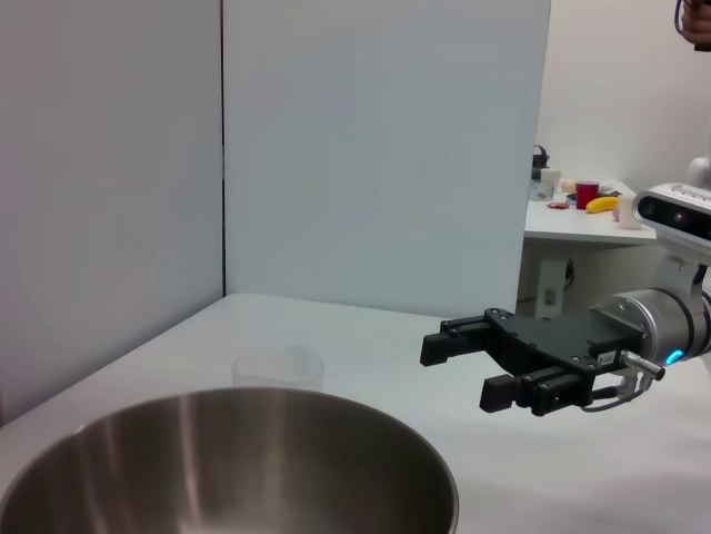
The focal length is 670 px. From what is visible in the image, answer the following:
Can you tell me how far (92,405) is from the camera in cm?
61.0

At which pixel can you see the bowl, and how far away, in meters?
[221, 468], 0.436 meters

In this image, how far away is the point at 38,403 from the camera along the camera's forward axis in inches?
24.28

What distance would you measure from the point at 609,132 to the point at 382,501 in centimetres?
229.9

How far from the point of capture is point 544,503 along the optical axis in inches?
19.25

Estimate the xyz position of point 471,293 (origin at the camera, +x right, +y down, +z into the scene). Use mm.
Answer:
(159, 30, 869)

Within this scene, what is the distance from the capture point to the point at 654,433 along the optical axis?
59.8 cm

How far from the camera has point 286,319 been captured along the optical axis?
85.2cm

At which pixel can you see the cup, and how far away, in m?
[277,367], 0.523 m

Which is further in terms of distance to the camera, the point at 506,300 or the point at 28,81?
the point at 506,300

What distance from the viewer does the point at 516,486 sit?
1.668 ft

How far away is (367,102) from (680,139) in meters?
1.922

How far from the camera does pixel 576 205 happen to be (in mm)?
2108

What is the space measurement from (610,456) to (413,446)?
0.814 ft

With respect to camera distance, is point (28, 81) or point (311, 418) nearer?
point (311, 418)

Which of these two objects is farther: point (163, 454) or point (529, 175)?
point (529, 175)

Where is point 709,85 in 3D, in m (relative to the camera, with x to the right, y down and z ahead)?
(1.216, -0.622, 2.301)

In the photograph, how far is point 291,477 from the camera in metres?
0.438

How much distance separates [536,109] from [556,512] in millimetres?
477
